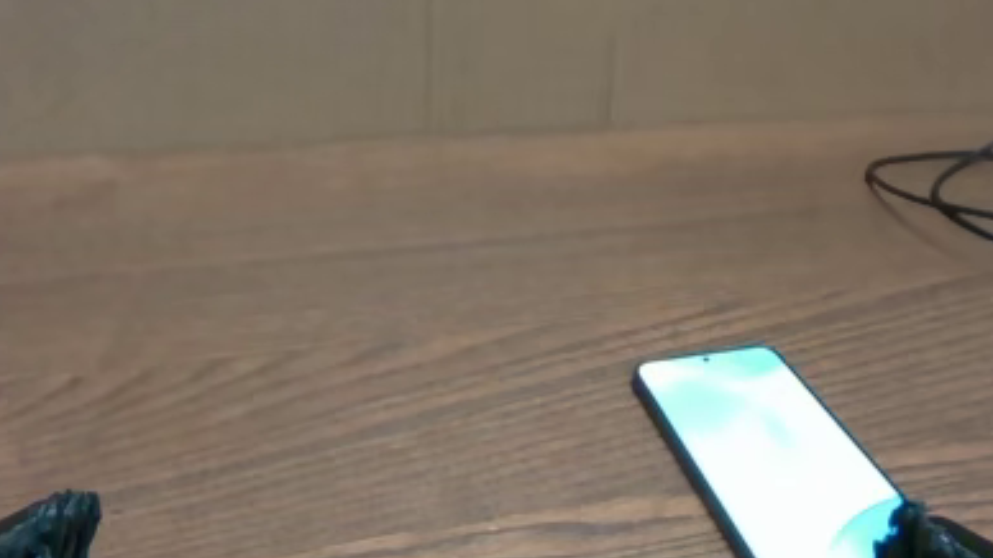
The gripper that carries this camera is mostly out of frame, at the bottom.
Would lining up on the phone mean heading right? (yes/no)
yes
If the gripper moves 0.08 m in the direction it points, is it still short of the phone, or not? (yes/no)
yes
